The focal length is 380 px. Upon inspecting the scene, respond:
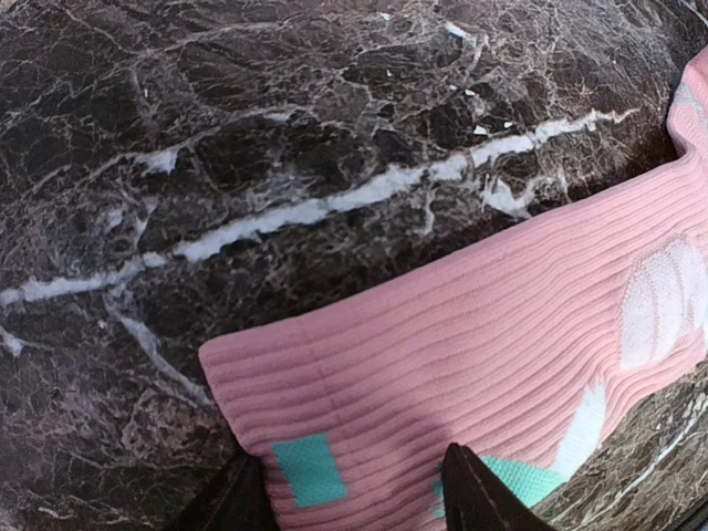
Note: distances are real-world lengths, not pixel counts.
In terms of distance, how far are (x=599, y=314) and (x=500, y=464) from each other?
5.6 centimetres

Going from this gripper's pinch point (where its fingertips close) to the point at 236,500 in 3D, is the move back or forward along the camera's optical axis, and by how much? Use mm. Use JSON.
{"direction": "back", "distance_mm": 23}

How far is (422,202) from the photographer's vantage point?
0.100 m

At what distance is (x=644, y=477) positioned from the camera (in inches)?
5.10

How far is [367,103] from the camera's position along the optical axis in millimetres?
96

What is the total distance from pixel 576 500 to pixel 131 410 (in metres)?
0.172

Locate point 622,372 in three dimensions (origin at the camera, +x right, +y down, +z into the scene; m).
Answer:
(0.098, 0.037, 0.106)

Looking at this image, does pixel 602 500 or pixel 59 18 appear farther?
pixel 602 500

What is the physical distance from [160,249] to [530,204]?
0.106 m

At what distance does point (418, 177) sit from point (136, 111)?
0.078 m

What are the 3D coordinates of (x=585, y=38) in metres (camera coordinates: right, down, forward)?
(0.094, -0.089, 0.109)

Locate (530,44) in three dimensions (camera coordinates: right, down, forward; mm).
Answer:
(64, -76, 104)

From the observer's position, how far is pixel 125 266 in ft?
0.285

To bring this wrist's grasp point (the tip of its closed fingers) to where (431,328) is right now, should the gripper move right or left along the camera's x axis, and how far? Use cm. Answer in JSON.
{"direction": "right", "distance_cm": 2.0}

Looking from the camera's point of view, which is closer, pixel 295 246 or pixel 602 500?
pixel 295 246

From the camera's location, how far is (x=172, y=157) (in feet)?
0.287

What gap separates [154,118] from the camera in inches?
3.38

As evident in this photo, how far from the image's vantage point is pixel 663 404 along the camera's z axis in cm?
12.7

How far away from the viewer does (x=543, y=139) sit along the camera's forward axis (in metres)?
0.106

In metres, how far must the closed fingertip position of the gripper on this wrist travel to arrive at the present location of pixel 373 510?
0.017

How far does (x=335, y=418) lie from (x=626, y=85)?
164 millimetres

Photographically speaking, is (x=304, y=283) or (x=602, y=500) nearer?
(x=304, y=283)

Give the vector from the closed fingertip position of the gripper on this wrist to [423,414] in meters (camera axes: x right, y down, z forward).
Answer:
(0.018, -0.013, 0.003)

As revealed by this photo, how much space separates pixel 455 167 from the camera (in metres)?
0.101

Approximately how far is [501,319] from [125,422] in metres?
0.108
